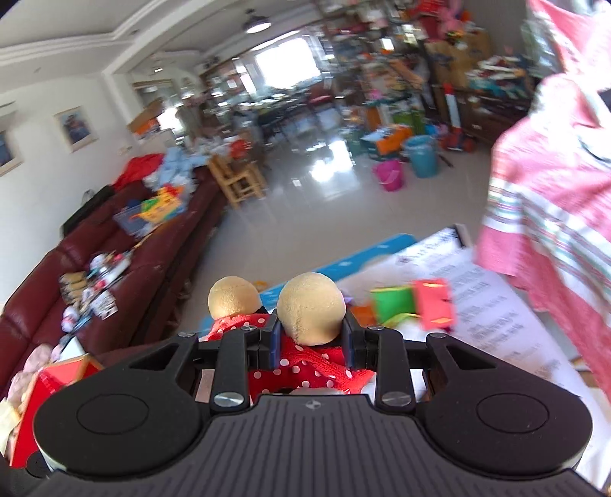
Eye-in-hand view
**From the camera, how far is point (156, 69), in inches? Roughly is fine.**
130in

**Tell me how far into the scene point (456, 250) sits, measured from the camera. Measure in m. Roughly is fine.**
0.51m

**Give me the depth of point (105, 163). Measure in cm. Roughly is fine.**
218cm

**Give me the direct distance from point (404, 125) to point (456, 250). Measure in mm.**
1991mm

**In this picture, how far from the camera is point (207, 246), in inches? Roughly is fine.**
90in

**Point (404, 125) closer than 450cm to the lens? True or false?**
true

